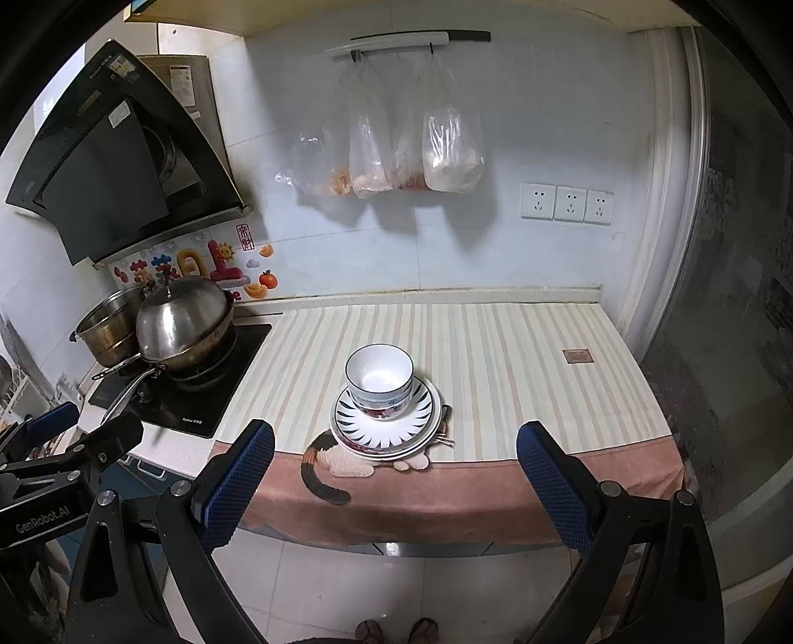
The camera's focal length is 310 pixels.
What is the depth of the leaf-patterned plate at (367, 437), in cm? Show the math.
Real span ≈ 18.8 cm
Edges: (331, 429), (440, 413)
Apparent span = √((440 − 331)² + (429 − 413)²) = 110 px
Depth = focal length × real span ÷ apparent span = 310 × 18.8 ÷ 110 = 53.0 cm
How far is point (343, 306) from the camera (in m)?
0.834
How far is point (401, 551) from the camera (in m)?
0.812
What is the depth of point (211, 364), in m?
0.616
